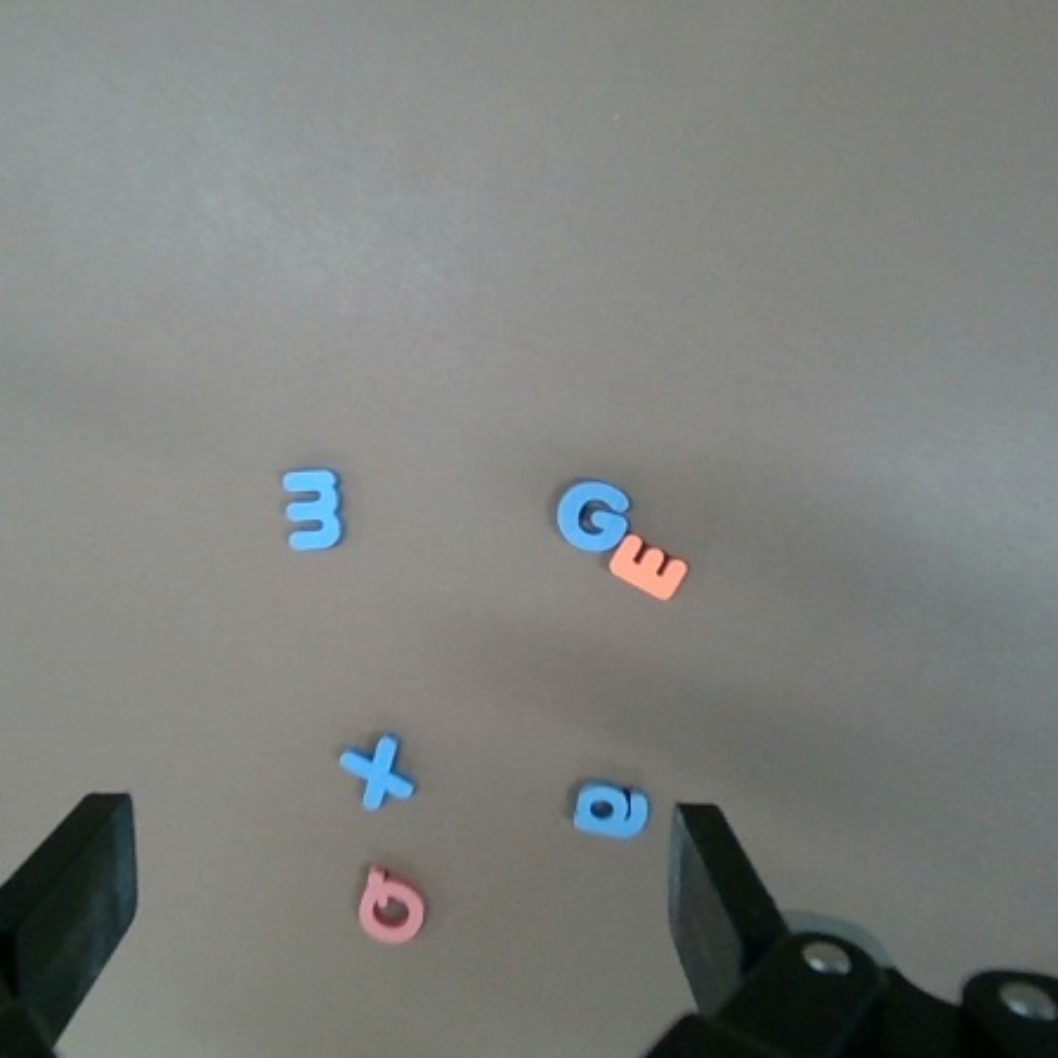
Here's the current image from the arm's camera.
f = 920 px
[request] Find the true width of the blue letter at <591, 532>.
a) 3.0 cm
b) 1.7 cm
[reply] a
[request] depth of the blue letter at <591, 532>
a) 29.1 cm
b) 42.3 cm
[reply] b
